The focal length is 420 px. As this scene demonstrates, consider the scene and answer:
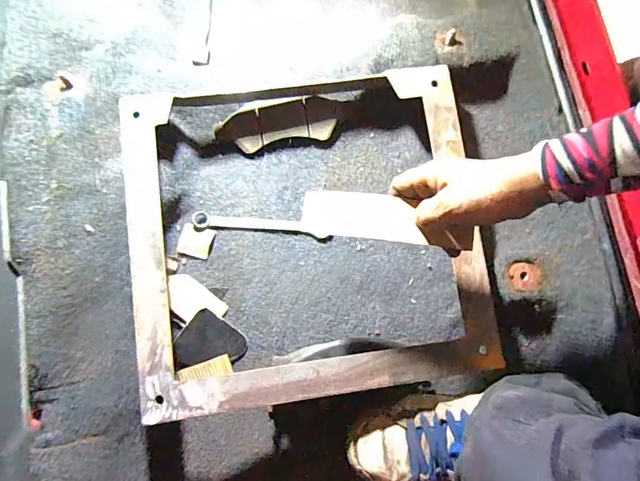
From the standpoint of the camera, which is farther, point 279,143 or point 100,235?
point 279,143

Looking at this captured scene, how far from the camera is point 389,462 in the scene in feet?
1.536

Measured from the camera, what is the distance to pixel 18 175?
44.1 centimetres

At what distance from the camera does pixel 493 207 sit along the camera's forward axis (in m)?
0.339

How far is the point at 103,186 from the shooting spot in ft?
1.567

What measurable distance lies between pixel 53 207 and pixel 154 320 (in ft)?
0.543

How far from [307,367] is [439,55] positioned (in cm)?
41.2

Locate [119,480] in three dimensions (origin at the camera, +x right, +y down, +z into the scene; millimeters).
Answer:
(-219, 262, 455)

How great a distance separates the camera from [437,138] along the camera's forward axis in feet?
1.659

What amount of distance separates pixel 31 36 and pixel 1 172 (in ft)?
0.536

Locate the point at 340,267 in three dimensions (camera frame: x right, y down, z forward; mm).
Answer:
(27, 34, 538)

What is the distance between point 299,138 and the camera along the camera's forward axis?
0.558m

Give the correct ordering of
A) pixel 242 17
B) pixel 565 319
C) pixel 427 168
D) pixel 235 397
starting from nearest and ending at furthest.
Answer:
pixel 427 168 < pixel 235 397 < pixel 565 319 < pixel 242 17

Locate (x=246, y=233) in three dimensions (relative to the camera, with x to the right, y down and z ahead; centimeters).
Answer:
(-9.6, -0.9, 54.0)

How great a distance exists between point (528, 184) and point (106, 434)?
0.485 meters

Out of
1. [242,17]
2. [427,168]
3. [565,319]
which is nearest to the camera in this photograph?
[427,168]

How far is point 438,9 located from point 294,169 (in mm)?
320

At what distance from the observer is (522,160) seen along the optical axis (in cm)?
34.5

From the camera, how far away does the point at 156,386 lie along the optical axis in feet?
1.448

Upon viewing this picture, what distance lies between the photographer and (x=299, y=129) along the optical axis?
1.817 feet

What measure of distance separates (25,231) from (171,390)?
0.739ft

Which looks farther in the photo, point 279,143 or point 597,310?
point 279,143

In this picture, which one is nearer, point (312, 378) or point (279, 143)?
point (312, 378)
